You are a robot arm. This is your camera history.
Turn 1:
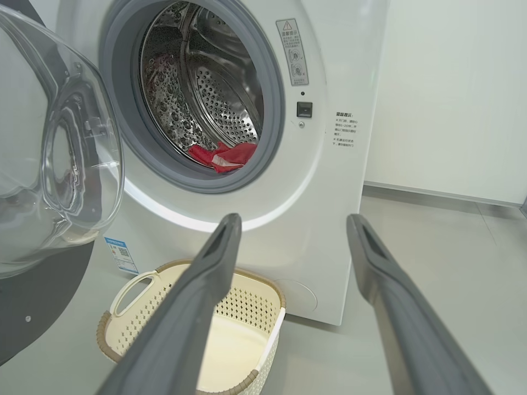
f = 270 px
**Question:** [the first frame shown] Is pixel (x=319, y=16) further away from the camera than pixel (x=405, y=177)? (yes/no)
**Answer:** No

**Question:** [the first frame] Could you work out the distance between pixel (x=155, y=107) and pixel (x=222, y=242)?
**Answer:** About 68.2 cm

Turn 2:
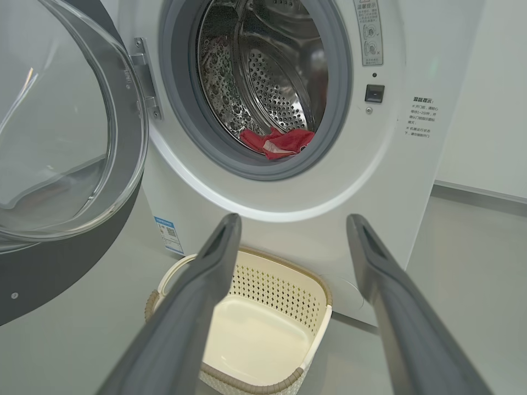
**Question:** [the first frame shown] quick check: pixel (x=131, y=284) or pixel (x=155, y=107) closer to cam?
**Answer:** Pixel (x=131, y=284)

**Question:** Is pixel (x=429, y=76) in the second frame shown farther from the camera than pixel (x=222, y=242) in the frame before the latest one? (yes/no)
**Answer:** Yes

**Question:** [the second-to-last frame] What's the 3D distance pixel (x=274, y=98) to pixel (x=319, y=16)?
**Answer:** About 11.1 cm

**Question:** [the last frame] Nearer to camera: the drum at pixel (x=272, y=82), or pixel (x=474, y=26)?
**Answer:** Pixel (x=474, y=26)

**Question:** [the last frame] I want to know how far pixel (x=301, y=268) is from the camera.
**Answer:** About 50.1 cm

